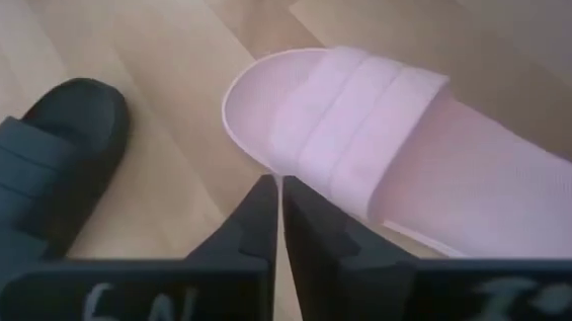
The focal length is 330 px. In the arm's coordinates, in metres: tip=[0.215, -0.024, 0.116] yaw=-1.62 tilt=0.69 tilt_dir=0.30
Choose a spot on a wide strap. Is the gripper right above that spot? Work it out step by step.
Wide strap: at (9, 174)
Where the gripper would land: (317, 214)
Gap right in the picture ≈ -0.207 m
Gap up in the picture ≈ 0.024 m
Picture right, in the arm's axes = (cos(yaw), sin(yaw)) = (cos(-1.62), sin(-1.62)) = (-0.049, -0.999)
Picture up, in the arm's axes = (-sin(yaw), cos(yaw)) = (0.999, -0.049)
Move = gap right · picture right + gap up · picture up = -0.207 · (-0.049, -0.999) + 0.024 · (0.999, -0.049) = (0.034, 0.206) m
Goal = tip + move = (0.215, -0.024) + (0.034, 0.206) = (0.249, 0.182) m
Distance to move = √(0.034² + 0.206²) = 0.209 m
Lined up (within 0.02 m)? 0.209 ≥ 0.02, so no
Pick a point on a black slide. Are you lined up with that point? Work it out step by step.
Black slide: at (29, 182)
Where the gripper would land: (317, 214)
Gap right in the picture ≈ -0.189 m
Gap up in the picture ≈ 0.018 m
Picture right, in the arm's axes = (cos(yaw), sin(yaw)) = (cos(-1.62), sin(-1.62)) = (-0.049, -0.999)
Picture up, in the arm's axes = (-sin(yaw), cos(yaw)) = (0.999, -0.049)
Move = gap right · picture right + gap up · picture up = -0.189 · (-0.049, -0.999) + 0.018 · (0.999, -0.049) = (0.027, 0.188) m
Goal = tip + move = (0.215, -0.024) + (0.027, 0.188) = (0.242, 0.164) m
Distance to move = √(0.027² + 0.188²) = 0.190 m
Lined up (within 0.02 m)? 0.190 ≥ 0.02, so no
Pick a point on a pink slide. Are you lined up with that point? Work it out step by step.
Pink slide: at (347, 118)
Where the gripper would land: (317, 214)
Gap right in the picture ≈ 0.024 m
Gap up in the picture ≈ 0.047 m
Picture right, in the arm's axes = (cos(yaw), sin(yaw)) = (cos(-1.62), sin(-1.62)) = (-0.049, -0.999)
Picture up, in the arm's axes = (-sin(yaw), cos(yaw)) = (0.999, -0.049)
Move = gap right · picture right + gap up · picture up = 0.024 · (-0.049, -0.999) + 0.047 · (0.999, -0.049) = (0.046, -0.026) m
Goal = tip + move = (0.215, -0.024) + (0.046, -0.026) = (0.261, -0.050) m
Distance to move = √(0.046² + (-0.026)²) = 0.053 m
Lined up (within 0.02 m)? 0.053 ≥ 0.02, so no
